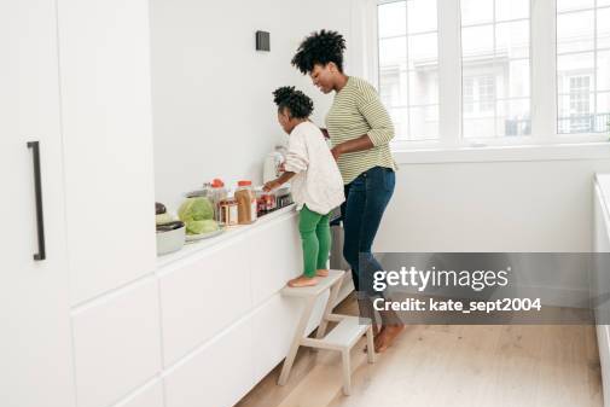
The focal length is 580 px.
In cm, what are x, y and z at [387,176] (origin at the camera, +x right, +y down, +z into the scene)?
(40, -13, 287)

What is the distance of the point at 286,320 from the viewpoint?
2738mm

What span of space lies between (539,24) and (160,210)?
8.40 ft

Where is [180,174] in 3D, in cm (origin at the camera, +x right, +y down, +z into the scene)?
(-60, -14, 278)

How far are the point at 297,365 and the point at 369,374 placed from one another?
36 centimetres

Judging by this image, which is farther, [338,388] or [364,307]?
[364,307]

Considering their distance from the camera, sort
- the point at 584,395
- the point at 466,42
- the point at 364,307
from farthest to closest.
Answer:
the point at 466,42 > the point at 364,307 > the point at 584,395

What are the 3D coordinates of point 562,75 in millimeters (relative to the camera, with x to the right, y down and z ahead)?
(1498, -746, 3424)

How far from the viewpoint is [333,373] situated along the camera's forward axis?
2.69 metres

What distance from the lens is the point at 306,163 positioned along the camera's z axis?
263 centimetres

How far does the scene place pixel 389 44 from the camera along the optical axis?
12.7 feet

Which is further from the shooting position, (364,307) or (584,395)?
(364,307)

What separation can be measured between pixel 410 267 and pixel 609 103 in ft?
5.11

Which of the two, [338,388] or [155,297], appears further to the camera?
[338,388]

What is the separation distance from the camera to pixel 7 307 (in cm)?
128

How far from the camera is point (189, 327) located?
198 cm

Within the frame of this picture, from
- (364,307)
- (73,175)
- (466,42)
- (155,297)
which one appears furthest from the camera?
(466,42)

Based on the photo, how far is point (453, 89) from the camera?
12.0 ft

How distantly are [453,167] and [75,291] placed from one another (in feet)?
8.76

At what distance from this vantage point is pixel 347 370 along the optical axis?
2483mm

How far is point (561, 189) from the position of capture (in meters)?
3.39

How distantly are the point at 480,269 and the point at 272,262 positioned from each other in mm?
1841

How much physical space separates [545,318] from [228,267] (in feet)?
6.96
